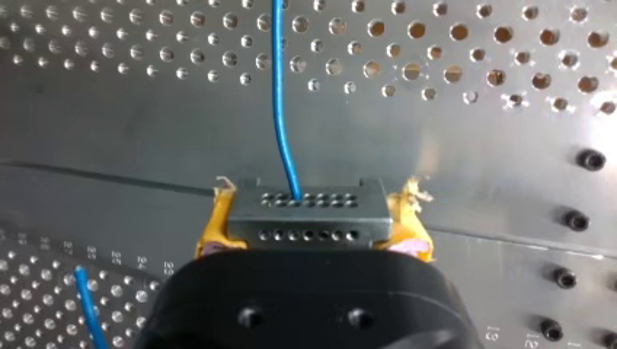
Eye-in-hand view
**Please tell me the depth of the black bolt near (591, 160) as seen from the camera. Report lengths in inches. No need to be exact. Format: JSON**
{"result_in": 8}

